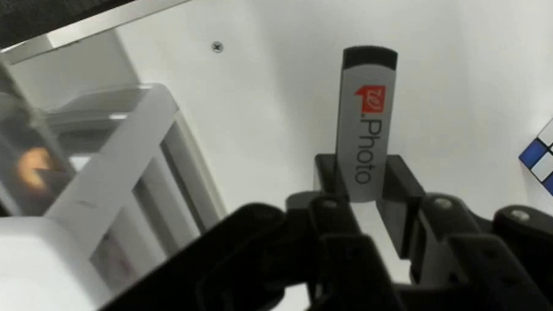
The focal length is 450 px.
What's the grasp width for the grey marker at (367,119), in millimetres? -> Around 18 millimetres, I'd say.
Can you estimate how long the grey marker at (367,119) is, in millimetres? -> Looks like 55 millimetres.
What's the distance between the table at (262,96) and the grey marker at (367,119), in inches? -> Best guess: 7.0 inches.
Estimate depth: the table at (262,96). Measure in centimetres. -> Its depth is about 32.5 centimetres.
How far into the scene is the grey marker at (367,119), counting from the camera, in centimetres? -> Roughly 15.5 centimetres.
